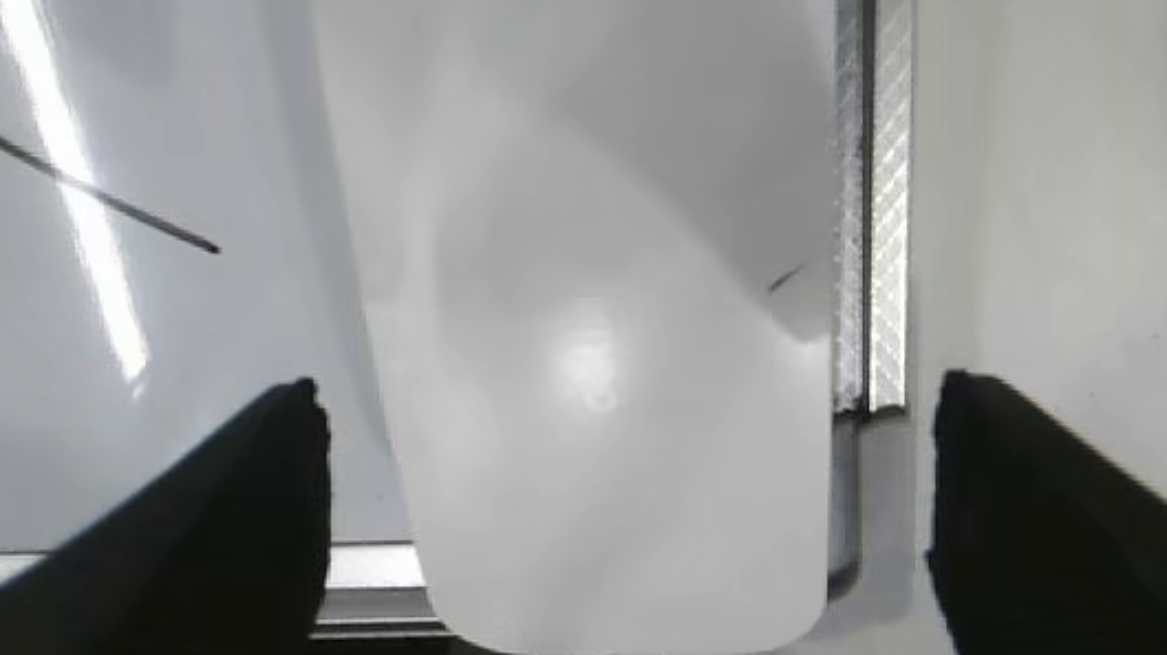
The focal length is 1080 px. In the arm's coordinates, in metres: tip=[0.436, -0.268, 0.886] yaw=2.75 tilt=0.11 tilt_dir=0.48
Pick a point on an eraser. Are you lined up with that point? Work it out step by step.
Eraser: pixel (585, 197)
Going straight down, the gripper lands at: (634, 342)
Gap right in the picture ≈ -0.006 m
Gap up in the picture ≈ 0.019 m
Picture right, in the arm's axes = (cos(yaw), sin(yaw)) = (cos(2.75), sin(2.75)) = (-0.924, 0.382)
Picture up, in the arm's axes = (-sin(yaw), cos(yaw)) = (-0.382, -0.924)
Move = gap right · picture right + gap up · picture up = -0.006 · (-0.924, 0.382) + 0.019 · (-0.382, -0.924) = (-0.002, -0.020) m
New position = tip + move = (0.436, -0.268) + (-0.002, -0.020) = (0.434, -0.288) m
Length of the move = √((-0.002)² + (-0.020)²) = 0.02010 m
Lined up (within 0.02 m)? 0.02010 ≥ 0.02, so no
